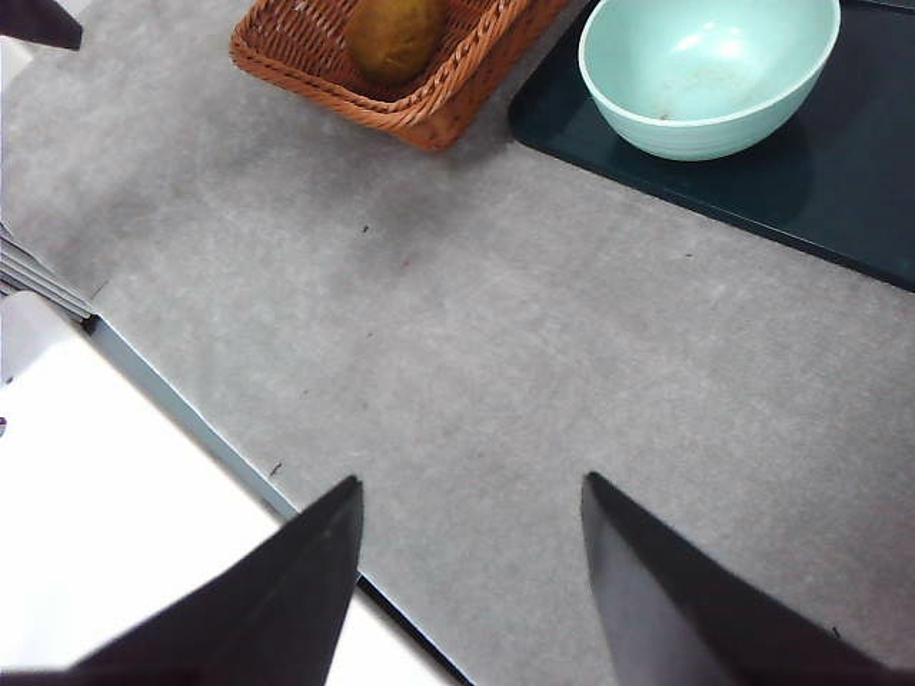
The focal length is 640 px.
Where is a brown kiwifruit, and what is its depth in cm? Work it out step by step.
Location: (393, 35)
Edges: (345, 45), (439, 45)
Size in pixels = 439 - 345 = 94 px
True size ≈ 6.3 cm
Depth = focal length * true size / size in pixels = 640 * 6.3 / 94 = 42.9 cm
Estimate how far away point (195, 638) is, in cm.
7.2
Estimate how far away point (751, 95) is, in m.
0.35
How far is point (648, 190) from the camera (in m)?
0.36
